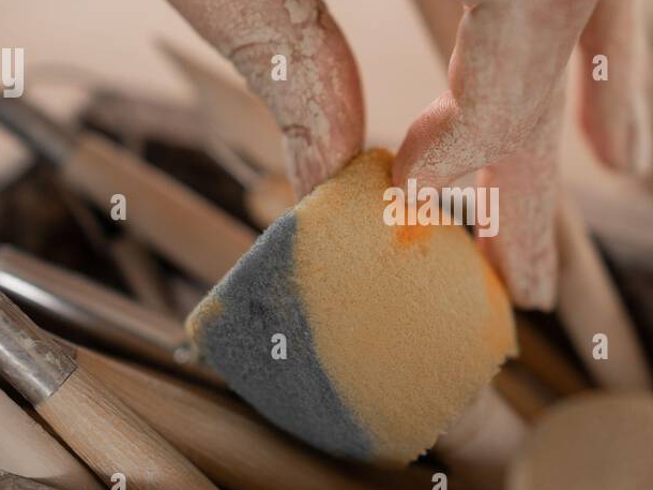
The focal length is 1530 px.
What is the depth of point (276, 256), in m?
0.301
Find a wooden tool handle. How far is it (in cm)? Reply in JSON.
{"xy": [312, 487], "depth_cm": 33.6}
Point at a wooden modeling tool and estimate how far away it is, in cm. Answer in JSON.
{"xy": [69, 391], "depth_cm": 30.7}
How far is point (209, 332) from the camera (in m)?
0.313
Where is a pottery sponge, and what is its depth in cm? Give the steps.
Pixel: (357, 322)
Endpoints: (200, 302), (515, 344)
Span in pixels = √((515 - 200)² + (344 - 302)²) = 318 px
Real span ≈ 6.4 cm
Depth = focal length × real span / span in pixels = 1530 × 6.4 / 318 = 30.8 cm
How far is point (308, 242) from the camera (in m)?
0.300
